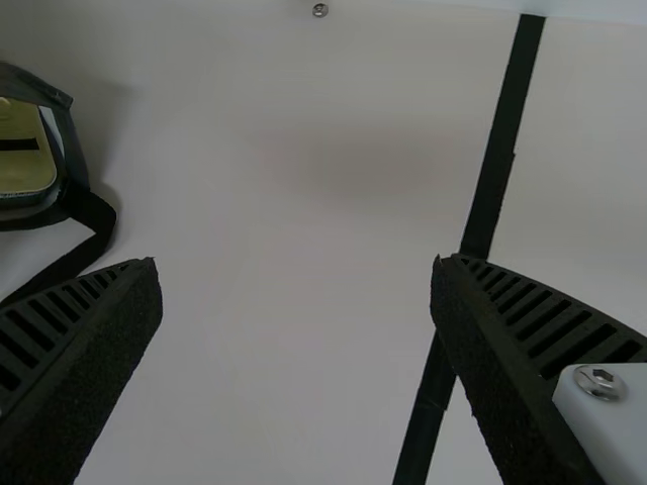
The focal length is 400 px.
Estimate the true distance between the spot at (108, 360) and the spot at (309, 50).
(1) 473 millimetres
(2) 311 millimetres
2
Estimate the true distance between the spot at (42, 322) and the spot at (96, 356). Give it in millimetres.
13 millimetres.
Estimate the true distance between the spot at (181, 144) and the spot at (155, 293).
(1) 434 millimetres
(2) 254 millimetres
2
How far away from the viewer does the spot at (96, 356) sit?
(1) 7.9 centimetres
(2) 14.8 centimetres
1
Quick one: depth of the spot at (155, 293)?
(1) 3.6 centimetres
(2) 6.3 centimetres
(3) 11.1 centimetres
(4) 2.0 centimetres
3
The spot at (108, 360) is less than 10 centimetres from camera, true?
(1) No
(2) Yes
2
